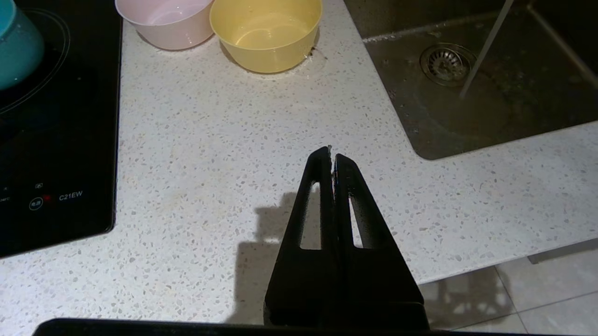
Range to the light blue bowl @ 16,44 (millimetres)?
Around 337 mm

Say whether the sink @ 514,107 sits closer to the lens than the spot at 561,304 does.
Yes

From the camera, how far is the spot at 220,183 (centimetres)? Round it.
Around 30 cm

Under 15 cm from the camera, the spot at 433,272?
No

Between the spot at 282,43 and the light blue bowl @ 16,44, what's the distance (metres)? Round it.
Around 0.30 m

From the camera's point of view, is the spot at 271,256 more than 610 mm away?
No

